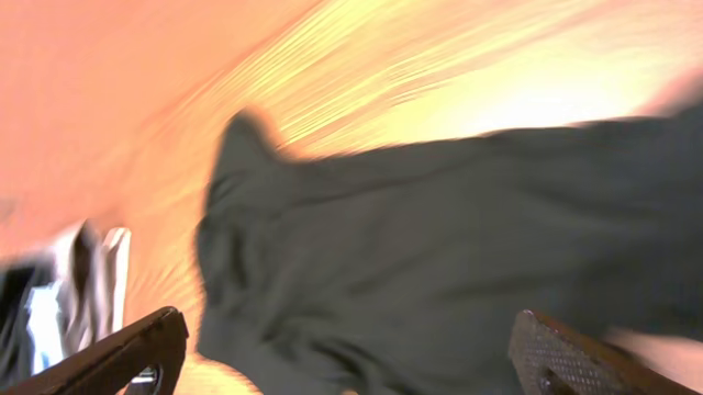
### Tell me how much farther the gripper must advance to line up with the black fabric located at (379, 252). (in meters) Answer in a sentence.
Ignoring sideways offset, the black fabric located at (379, 252) is ahead of the fingertips along the gripper's axis by 0.210 meters.

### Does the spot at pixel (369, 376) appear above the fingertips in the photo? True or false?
False.

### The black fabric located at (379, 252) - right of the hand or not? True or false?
True.

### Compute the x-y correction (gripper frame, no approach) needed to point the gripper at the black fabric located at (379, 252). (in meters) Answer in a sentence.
The gripper should go 0.028 meters to the right and 0.116 meters down.

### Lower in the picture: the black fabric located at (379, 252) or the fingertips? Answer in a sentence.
In the picture, the fingertips appear lower than the black fabric located at (379, 252).

